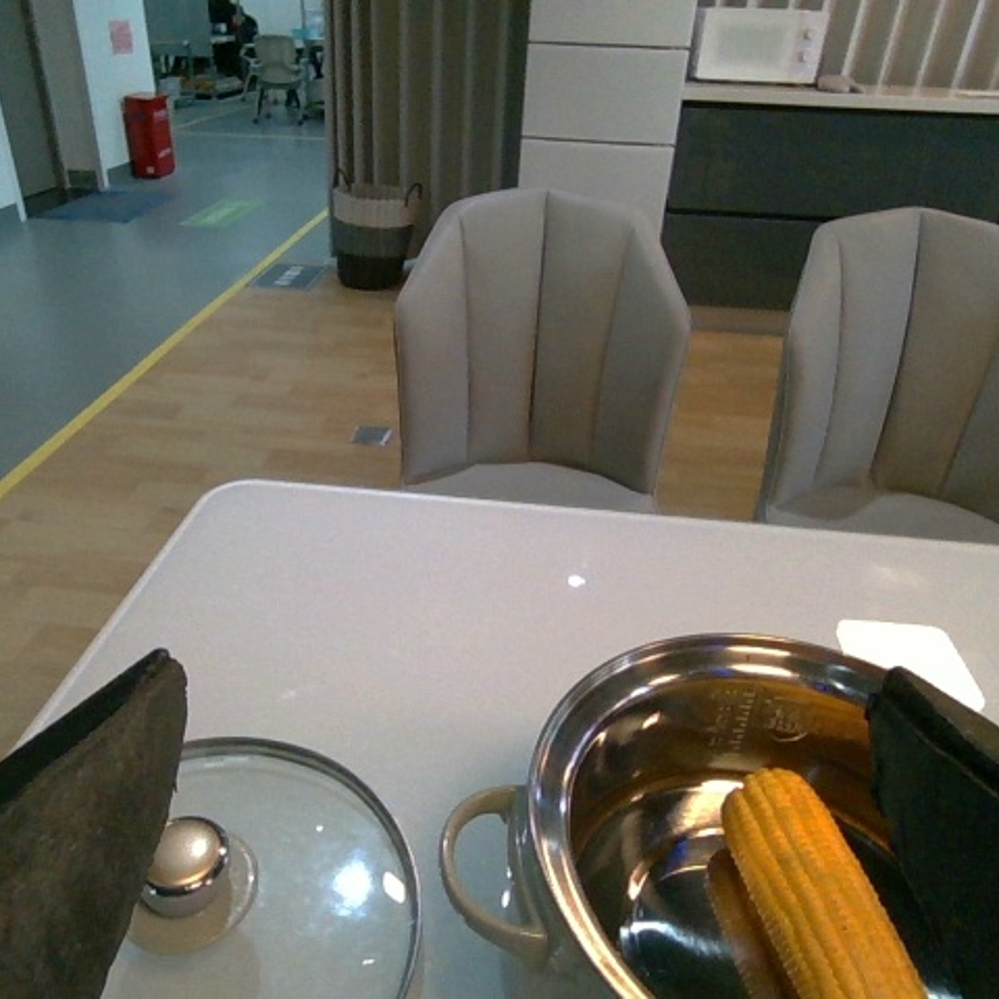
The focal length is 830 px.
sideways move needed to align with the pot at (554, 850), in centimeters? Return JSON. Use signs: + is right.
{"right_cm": 3.6}
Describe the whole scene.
A shiny metal pot with an ear of corn inside sits on a pale table, next to a round glass lid, with two dark gripper fingers at the edges of the view. Two padded chairs stand on the far side of the table on a wood-look floor. Behind them are a counter with a white microwave, a woven basket, and an open area with a blue-grey floor and an office chair.
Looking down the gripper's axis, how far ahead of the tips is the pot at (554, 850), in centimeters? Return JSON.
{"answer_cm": 15.1}
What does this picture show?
It shows a table with an open pot holding corn and a glass lid beside it, seen from between two dark gripper fingers in a room with chairs and a counter.
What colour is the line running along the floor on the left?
Yellow
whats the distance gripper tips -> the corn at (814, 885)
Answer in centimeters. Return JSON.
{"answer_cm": 29.9}
